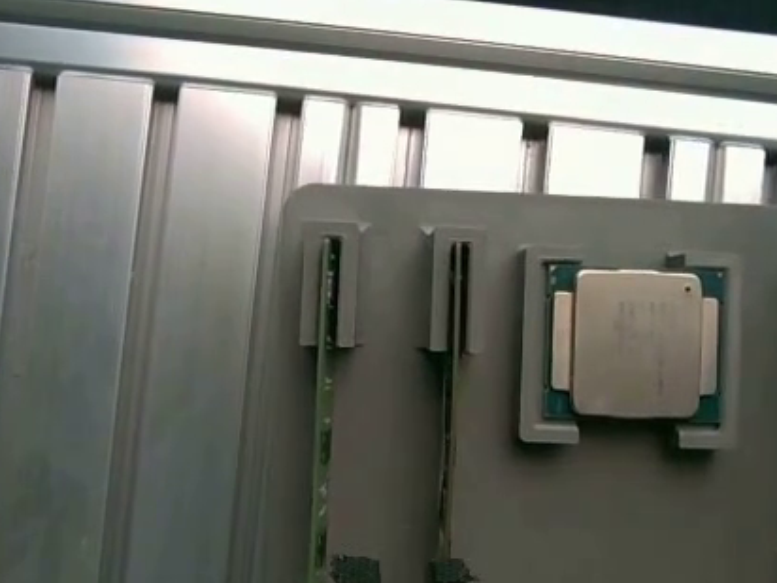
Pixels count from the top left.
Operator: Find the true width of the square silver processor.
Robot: 3.7 cm
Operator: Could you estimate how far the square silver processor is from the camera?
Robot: 21.6 cm
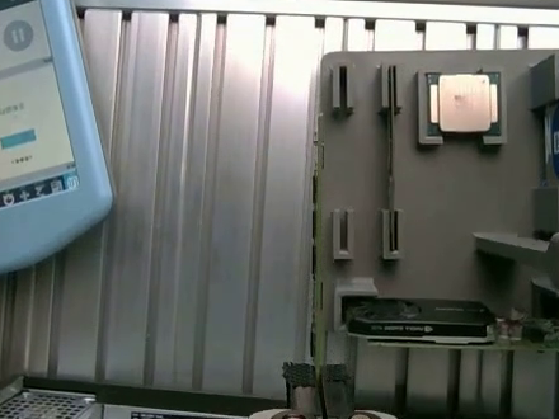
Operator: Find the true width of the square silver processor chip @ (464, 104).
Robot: 4.9 cm
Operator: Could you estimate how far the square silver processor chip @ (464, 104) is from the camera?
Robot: 36.9 cm
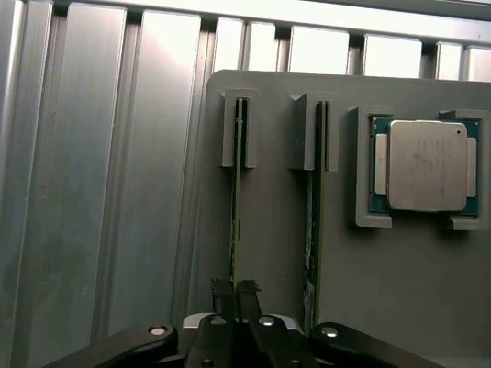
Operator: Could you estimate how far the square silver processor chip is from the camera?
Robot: 16.9 cm
